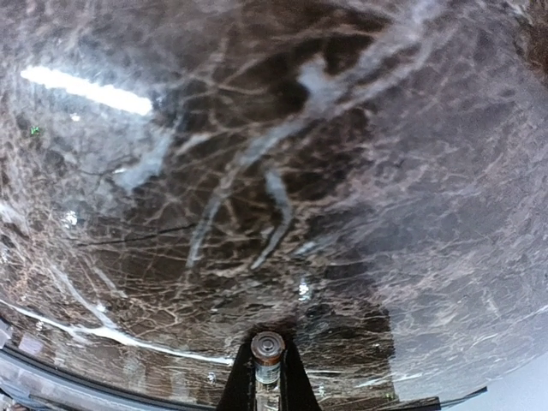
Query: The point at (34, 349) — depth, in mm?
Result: 132
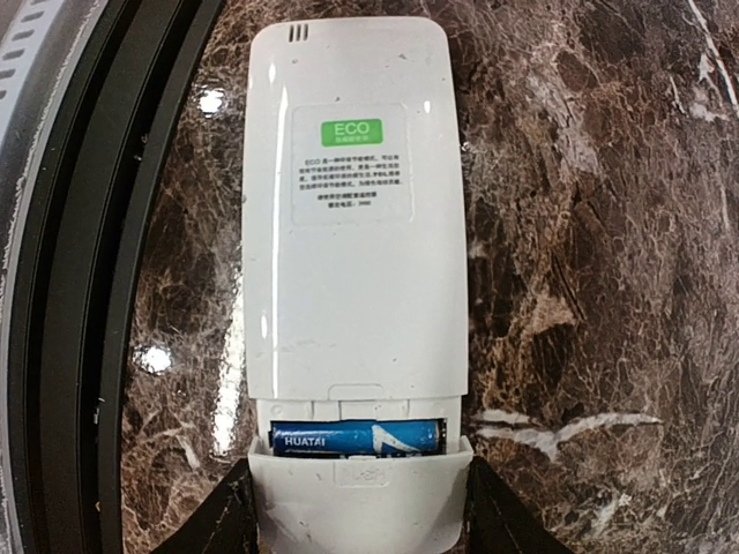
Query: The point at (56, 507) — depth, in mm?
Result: 105
